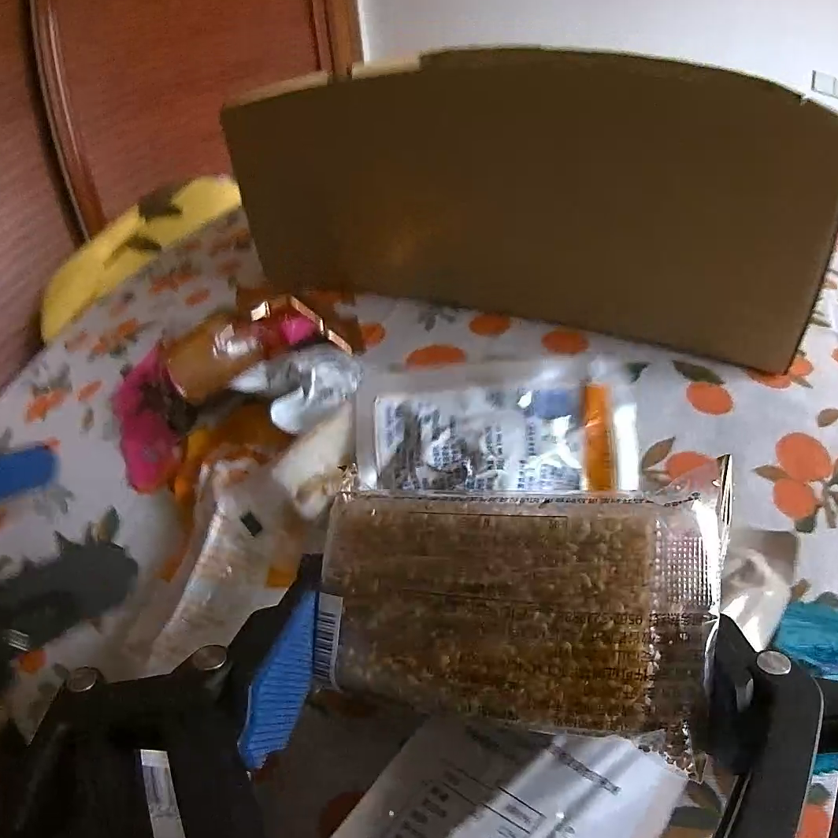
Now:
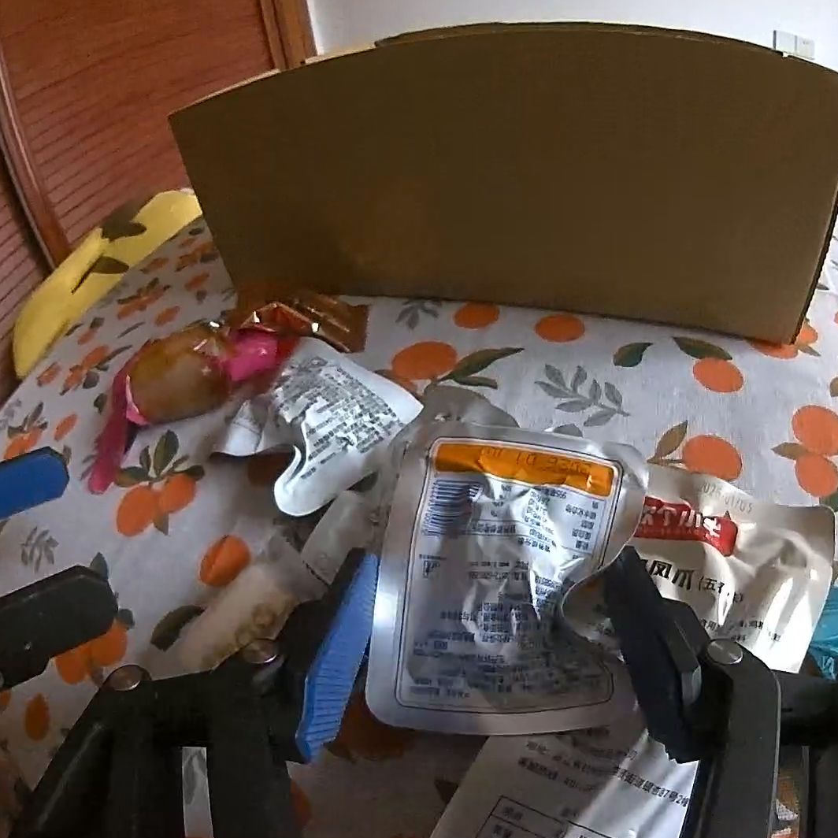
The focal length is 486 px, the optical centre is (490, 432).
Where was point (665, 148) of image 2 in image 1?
[674, 181]
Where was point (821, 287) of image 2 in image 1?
[820, 324]
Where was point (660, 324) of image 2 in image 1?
[660, 346]
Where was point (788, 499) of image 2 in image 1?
[761, 520]
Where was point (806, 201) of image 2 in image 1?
[804, 239]
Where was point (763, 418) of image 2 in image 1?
[748, 441]
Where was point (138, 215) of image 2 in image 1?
[177, 197]
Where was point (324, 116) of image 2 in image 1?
[364, 126]
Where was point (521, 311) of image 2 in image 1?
[531, 323]
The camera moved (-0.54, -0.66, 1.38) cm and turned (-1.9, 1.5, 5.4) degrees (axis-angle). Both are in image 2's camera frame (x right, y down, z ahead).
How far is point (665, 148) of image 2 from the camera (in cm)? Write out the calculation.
Match in image 1: (674, 181)
Lens distortion: too large to triangulate
Depth by eye ≈ 13.9 cm
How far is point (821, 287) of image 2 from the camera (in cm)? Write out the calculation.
Match in image 1: (820, 324)
Lens distortion: too large to triangulate
Depth by eye ≈ 21.5 cm
